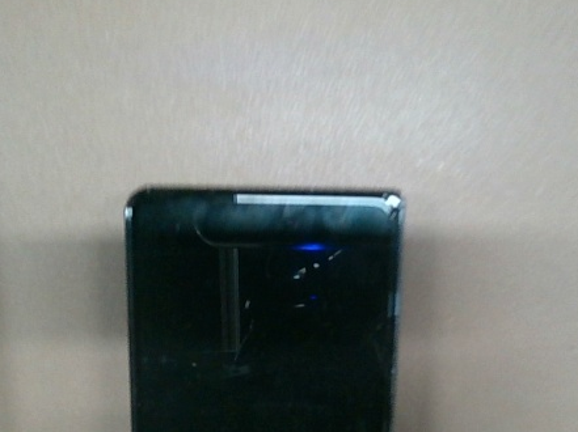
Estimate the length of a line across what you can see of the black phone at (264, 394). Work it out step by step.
Actual size ≈ 6.9 cm
Opposite edges: (131, 394), (392, 394)
Size in pixels = 392 - 131 = 261 px
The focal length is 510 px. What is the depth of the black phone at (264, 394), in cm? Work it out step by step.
Depth = focal length · actual size / size in pixels = 510 · 6.9 / 261 = 13.5 cm
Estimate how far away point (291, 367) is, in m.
0.132
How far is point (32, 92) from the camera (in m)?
0.135
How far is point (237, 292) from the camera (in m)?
0.130
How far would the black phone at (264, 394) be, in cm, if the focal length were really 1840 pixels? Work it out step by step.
Depth = focal length · actual size / size in pixels = 1840 · 6.9 / 261 = 48.6 cm
